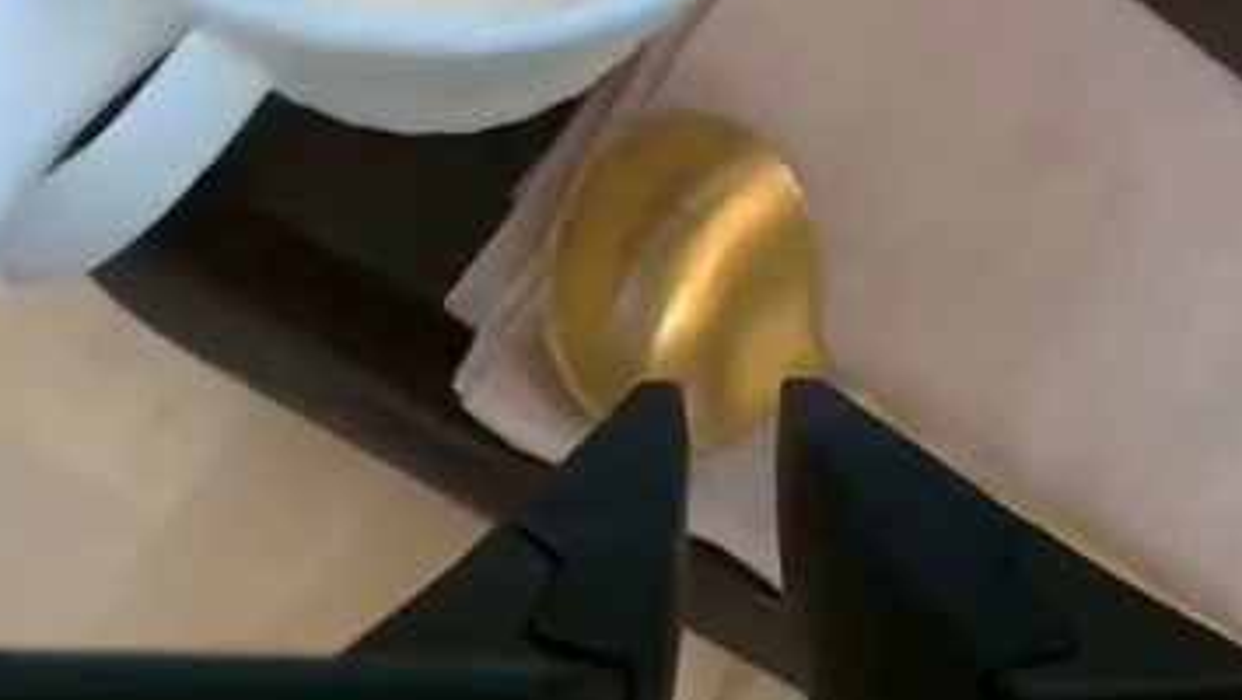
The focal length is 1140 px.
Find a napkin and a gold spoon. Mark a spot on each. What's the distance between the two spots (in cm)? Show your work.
Napkin: at (1180, 337), depth ≈ 19.7 cm
Gold spoon: at (690, 264), depth ≈ 15.9 cm
Difference across the image ≈ 9.0 cm
Depth difference = 19.7 - 15.9 = 3.8 cm
Total distance = sqrt(difference across the image^2 + depth difference^2) = sqrt(9.0^2 + 3.8^2) = 9.8 cm
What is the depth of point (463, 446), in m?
0.17
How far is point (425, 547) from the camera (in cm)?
17.7
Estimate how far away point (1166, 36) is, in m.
0.20
